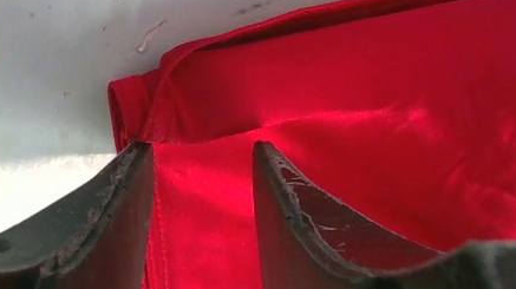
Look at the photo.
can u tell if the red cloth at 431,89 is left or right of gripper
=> right
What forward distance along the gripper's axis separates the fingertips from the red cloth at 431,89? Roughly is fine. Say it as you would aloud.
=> four centimetres
